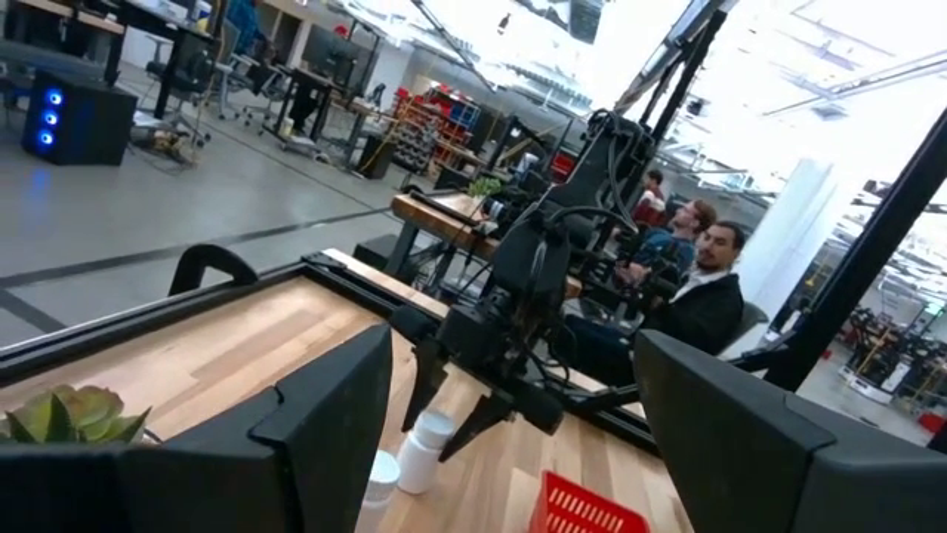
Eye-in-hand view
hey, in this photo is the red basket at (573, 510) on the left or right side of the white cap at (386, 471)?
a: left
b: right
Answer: b: right
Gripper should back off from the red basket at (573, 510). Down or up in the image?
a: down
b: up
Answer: b: up
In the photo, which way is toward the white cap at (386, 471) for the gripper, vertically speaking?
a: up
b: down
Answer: b: down
